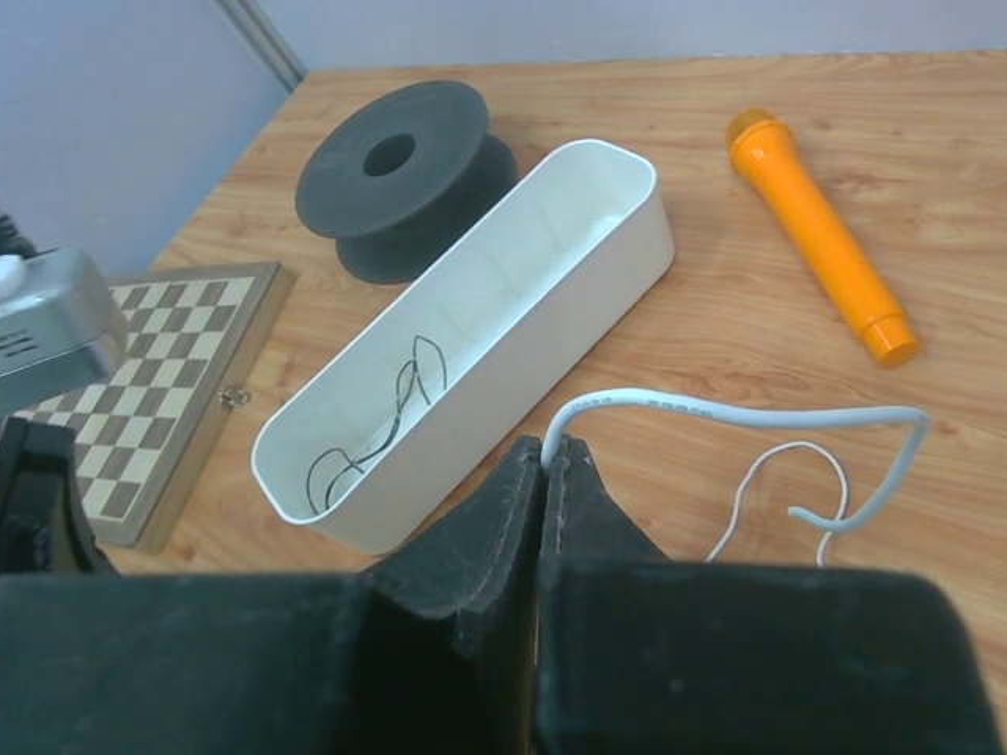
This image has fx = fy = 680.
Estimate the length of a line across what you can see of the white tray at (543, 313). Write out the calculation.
Physical size: about 12.4 cm
Opposite edges: (411, 285), (532, 406)
Apparent size = sqrt((532 - 411)^2 + (406 - 285)^2) = 171 px
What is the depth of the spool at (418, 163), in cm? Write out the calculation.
Physical size: about 18.0 cm
Opposite edges: (335, 241), (484, 103)
Apparent size = sqrt((484 - 335)^2 + (241 - 103)^2) = 203 px
Depth = focal length * physical size / apparent size = 680 * 18.0 / 203 = 60.3 cm
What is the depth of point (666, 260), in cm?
50.0
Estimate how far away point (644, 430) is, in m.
0.450
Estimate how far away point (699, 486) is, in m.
0.417
